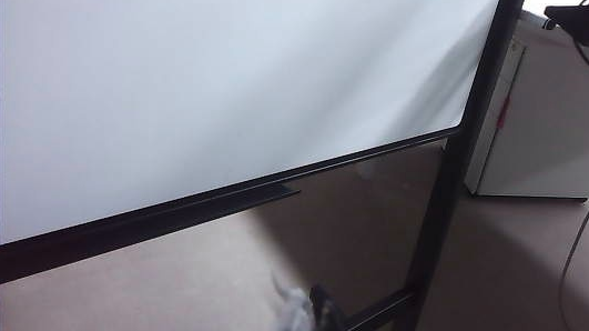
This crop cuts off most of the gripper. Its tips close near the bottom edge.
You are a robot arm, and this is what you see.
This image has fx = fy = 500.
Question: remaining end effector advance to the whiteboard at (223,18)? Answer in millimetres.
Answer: It's 339 mm.

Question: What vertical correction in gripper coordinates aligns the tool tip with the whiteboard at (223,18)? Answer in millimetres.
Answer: Go 49 mm down.

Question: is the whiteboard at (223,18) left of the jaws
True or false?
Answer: true

